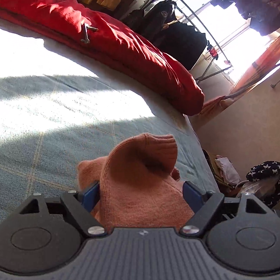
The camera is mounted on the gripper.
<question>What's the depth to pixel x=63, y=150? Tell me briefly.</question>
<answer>Close to 24.8 cm.</answer>
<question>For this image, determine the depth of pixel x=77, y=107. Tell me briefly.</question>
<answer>It's roughly 33.4 cm from the lens.</answer>
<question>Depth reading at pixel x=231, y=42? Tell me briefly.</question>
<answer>It's roughly 211.3 cm from the lens.</answer>
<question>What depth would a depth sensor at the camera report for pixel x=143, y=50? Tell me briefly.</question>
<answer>I'd estimate 64.4 cm.</answer>
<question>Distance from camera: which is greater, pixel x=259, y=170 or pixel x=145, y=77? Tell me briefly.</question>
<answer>Pixel x=259, y=170, by depth.</answer>
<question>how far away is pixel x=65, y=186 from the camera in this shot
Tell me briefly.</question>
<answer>Close to 21.2 cm.</answer>
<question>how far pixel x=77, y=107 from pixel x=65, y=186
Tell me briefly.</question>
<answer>They're about 18.8 cm apart.</answer>
